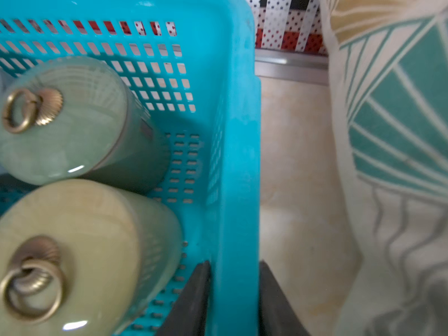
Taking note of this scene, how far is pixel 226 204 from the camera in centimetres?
7.5

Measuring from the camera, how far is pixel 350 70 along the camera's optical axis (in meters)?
0.113

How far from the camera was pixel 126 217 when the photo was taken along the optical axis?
9.2cm

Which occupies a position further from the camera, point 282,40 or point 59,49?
point 282,40

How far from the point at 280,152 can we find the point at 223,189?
12.8 cm

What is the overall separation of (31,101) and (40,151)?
24 millimetres

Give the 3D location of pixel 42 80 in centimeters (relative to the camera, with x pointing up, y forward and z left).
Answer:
(4.6, 10.8, 10.1)

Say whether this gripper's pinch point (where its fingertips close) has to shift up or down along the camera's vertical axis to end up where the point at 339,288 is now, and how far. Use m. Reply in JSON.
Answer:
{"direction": "down", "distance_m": 0.047}

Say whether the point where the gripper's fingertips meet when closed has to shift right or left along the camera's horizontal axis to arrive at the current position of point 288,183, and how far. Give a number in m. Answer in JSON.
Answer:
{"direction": "right", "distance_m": 0.060}

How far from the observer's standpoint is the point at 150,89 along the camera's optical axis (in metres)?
0.157

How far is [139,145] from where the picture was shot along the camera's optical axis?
0.126m

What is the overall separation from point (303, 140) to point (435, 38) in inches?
4.49

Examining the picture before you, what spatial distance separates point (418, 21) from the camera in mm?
85

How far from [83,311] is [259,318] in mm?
73

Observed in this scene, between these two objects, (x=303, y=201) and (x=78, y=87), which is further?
(x=303, y=201)

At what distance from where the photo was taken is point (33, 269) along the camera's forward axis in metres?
0.082

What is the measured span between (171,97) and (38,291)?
0.450 ft

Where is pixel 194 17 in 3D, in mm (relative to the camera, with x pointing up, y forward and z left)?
(85, 113, 17)

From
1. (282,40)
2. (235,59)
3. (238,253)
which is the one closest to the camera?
(238,253)

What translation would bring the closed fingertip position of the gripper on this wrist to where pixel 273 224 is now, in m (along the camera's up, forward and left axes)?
(0.001, 0.077, -0.043)

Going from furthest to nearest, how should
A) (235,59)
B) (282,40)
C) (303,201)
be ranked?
(282,40) > (303,201) > (235,59)

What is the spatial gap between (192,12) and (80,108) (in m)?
0.082

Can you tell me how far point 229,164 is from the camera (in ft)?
0.258

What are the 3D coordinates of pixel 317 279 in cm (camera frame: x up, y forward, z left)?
(-9.0, 16.0, -8.1)

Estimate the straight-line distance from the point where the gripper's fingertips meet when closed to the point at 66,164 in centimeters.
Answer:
9.8

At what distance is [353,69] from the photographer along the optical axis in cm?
11.1

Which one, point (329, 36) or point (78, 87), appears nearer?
point (78, 87)
